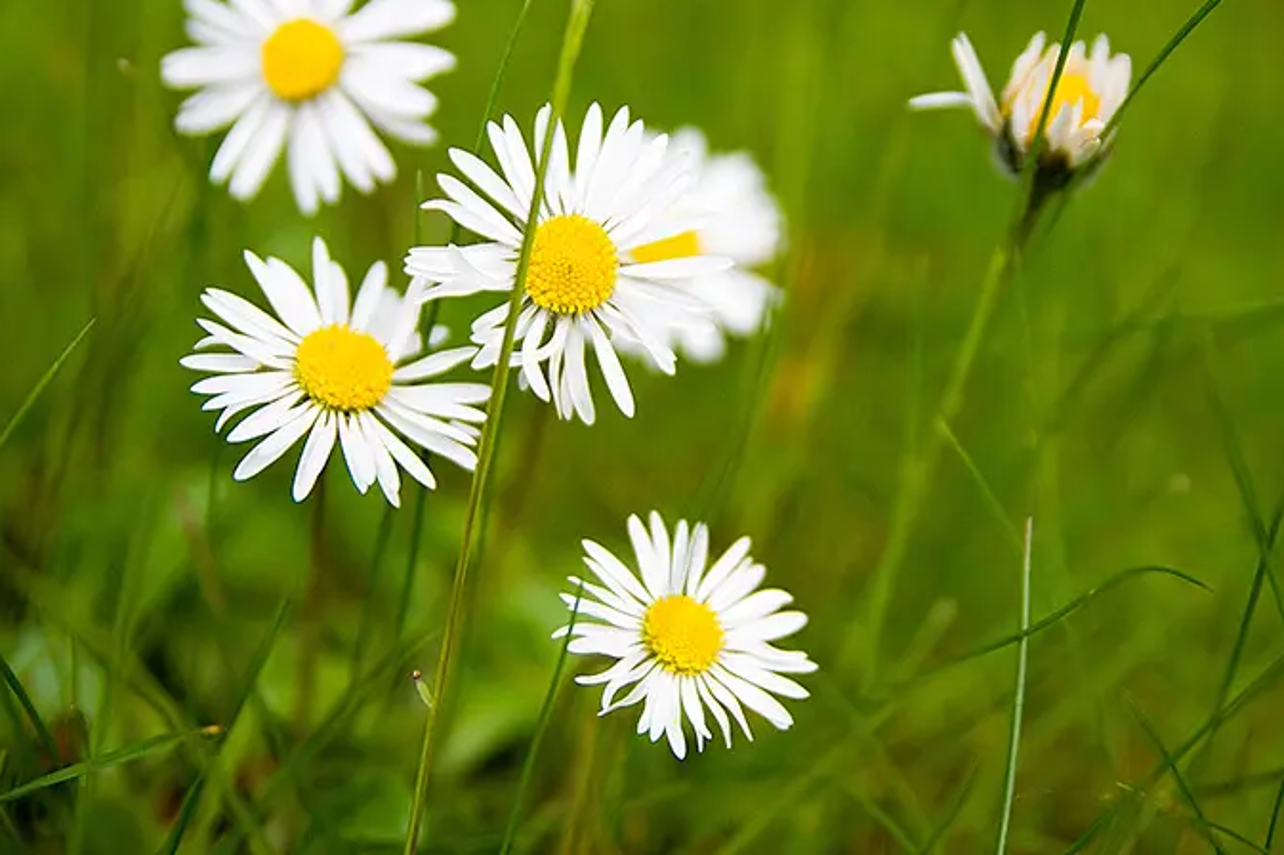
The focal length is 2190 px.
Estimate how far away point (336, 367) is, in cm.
17.3
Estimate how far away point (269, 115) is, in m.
0.216
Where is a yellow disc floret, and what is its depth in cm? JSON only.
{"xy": [342, 369], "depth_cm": 17.3}
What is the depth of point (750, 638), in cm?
17.3
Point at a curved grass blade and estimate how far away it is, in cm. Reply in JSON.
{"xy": [502, 367], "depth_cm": 15.8}
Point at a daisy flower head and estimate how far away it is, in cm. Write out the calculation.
Location: (571, 254)
Opposite edges: (510, 117), (632, 415)
Apparent span = √((632 - 510)² + (415 - 117)²) = 322 px
Physical span ≈ 2.5 cm
Distance from the camera = focal length × physical span / apparent span = 2190 × 2.5 / 322 = 17.0 cm
